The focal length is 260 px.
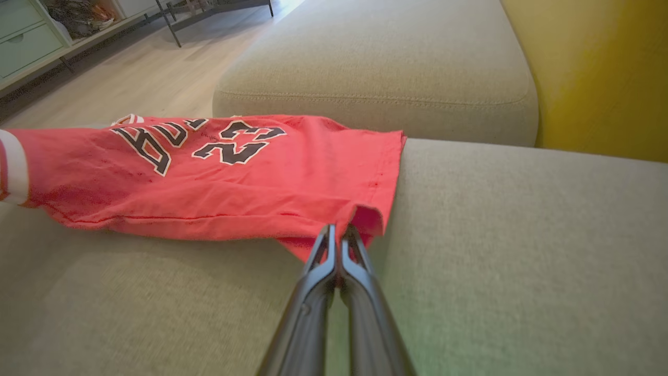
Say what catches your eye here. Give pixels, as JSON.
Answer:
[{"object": "jersey", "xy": [209, 173]}]

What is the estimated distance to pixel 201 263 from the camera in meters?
0.17

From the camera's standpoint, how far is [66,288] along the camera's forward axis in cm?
16.9

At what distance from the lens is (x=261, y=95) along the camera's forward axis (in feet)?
1.42

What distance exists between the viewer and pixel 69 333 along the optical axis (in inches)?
5.83

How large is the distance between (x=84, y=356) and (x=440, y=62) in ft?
1.59

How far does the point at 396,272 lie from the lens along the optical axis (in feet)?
0.49

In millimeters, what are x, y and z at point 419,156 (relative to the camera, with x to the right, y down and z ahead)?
(75, -46, 227)

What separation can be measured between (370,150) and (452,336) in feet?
0.49

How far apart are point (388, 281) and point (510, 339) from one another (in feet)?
0.21

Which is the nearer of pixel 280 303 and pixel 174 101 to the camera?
pixel 280 303

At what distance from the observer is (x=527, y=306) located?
5.18 inches

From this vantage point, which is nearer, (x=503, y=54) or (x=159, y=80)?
(x=503, y=54)

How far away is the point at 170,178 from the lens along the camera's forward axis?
22.1cm

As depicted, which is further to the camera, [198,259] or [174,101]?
[174,101]

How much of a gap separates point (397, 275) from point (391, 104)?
30.2 cm

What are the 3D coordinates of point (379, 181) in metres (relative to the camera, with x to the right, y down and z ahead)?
(0.033, -0.020, 0.189)

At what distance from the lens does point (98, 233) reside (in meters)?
0.19
